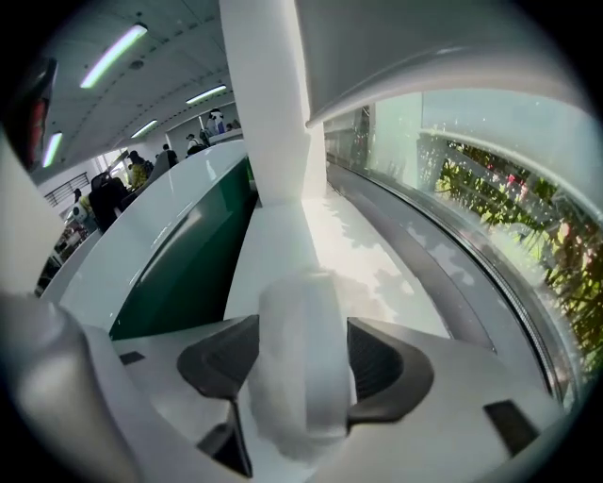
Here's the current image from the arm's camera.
Looking at this photo, what's the depth of point x=301, y=145? -> ~32.9 cm
distance from camera to point x=285, y=349? -> ~13.3 cm
Guess how far point x=225, y=220 is from the lens. -> ~31.1 cm
Kindly provide the distance between point x=343, y=246 and point x=339, y=279. -> ~6.9 cm
Which has the larger depth value, point x=343, y=246 or point x=341, y=332? -> point x=343, y=246
